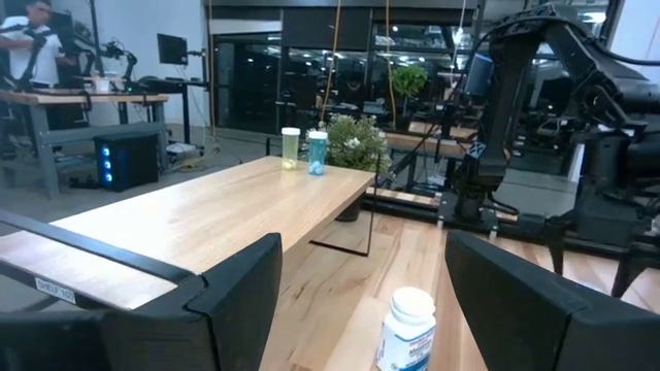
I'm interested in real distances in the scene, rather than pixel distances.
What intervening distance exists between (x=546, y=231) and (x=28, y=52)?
3.553 meters

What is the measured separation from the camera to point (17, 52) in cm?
251.5

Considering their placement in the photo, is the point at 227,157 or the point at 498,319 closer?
the point at 498,319

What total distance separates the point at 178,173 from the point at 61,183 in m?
0.937

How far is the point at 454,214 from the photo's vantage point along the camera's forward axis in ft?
2.395

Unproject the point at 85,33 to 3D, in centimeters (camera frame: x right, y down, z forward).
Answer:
(-242.0, -151.7, 322.1)

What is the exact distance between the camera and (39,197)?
99.20 inches

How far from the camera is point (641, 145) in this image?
359 mm

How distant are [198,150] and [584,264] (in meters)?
3.674

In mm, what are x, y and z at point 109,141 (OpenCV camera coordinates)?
(-1793, -379, 2657)

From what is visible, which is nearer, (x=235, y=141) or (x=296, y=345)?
(x=296, y=345)

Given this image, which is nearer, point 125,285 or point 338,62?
point 125,285

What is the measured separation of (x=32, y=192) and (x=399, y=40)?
13.089ft

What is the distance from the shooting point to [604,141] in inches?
15.44

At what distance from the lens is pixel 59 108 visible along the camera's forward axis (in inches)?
105.48

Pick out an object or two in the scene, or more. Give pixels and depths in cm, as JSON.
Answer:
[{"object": "desk", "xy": [62, 99], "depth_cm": 224.1}]

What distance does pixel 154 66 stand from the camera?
4158mm

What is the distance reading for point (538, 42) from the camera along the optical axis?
573 mm
